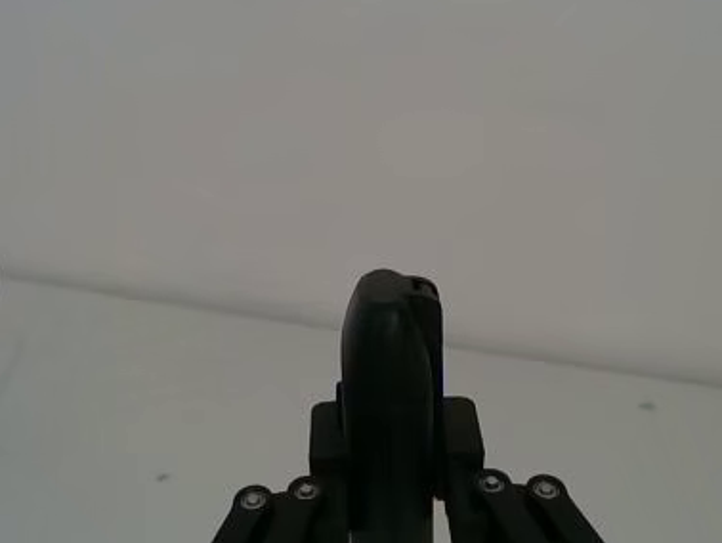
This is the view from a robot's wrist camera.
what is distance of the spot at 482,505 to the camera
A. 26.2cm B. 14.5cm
B.
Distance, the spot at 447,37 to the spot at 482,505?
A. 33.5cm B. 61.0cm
A.
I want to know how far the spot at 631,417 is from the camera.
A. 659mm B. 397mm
B.
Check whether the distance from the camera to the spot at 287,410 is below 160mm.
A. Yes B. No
B.
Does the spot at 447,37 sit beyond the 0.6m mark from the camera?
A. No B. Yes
A.
